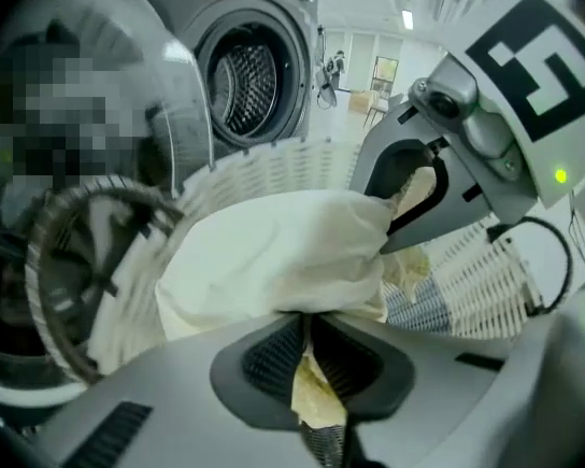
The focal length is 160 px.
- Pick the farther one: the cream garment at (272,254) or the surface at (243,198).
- the surface at (243,198)
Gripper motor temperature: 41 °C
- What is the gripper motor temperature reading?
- 41 °C
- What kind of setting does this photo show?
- It shows a bright indoor room with a laundry machine.
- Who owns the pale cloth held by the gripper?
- I can't tell from the photo who owns the cloth.
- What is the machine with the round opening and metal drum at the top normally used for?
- It is normally used for washing or drying clothes.
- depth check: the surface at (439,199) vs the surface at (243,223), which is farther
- the surface at (243,223)
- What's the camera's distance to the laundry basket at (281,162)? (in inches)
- 8.0 inches
